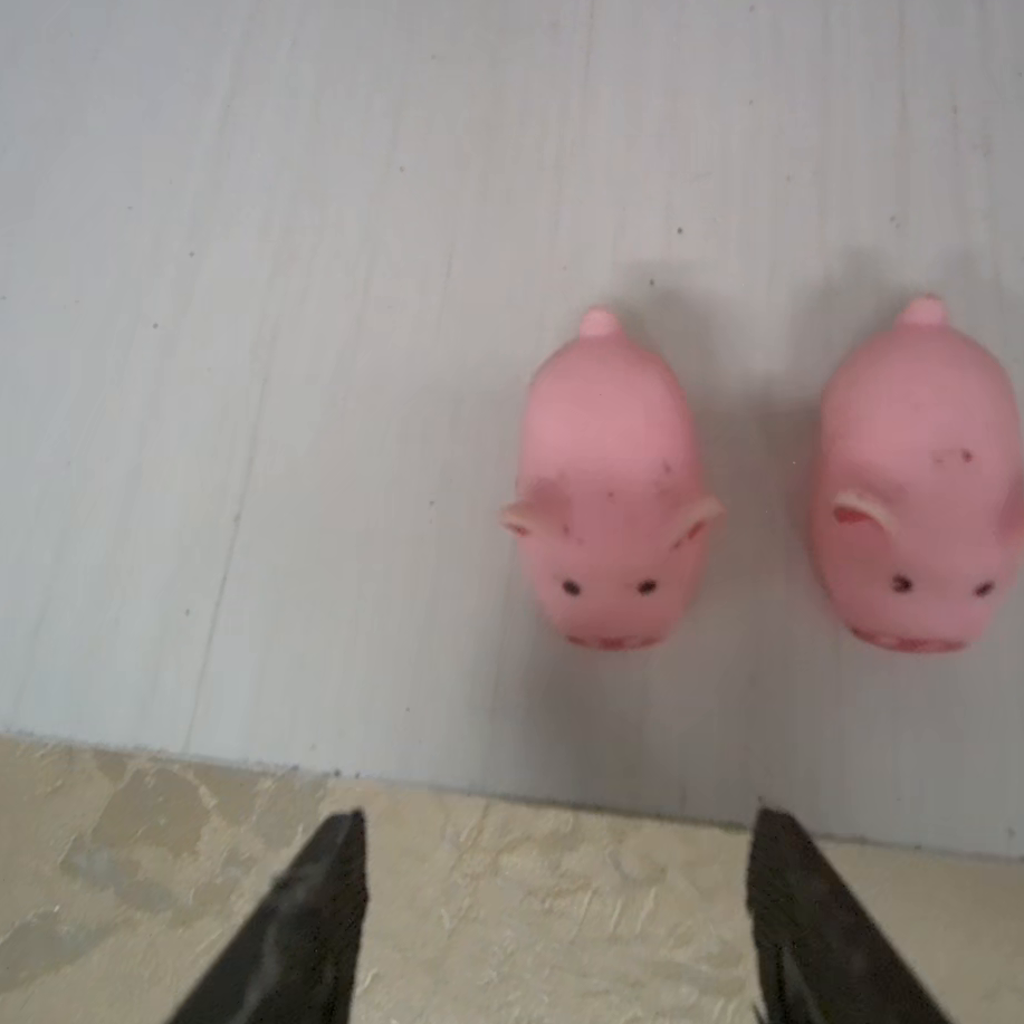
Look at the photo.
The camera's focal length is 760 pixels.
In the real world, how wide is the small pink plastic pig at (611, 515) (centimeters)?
3.2 centimeters.
